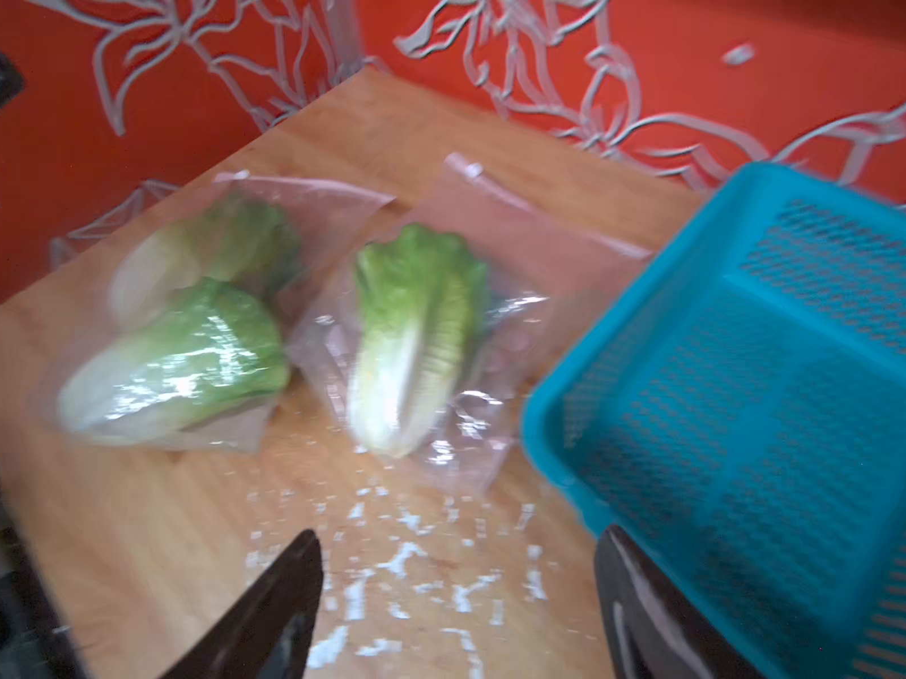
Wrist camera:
Q: I'm aiming for the teal basket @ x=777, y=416: left or right from here?
A: right
Q: What is the forward (approach-axis) distance from the jaw tips to the teal basket (inches)?
A: 8.2
Q: What's the range from the camera to the cabbage @ x=422, y=281 (inches)?
A: 12.2
Q: How far do the fingertips need to slide left or right to match up with the cabbage @ x=422, y=281 (inches)? Count left as positive.
A: +1.4
Q: how far from the bag @ x=448, y=312 are the gripper tips right now
Use inches.
A: 8.8
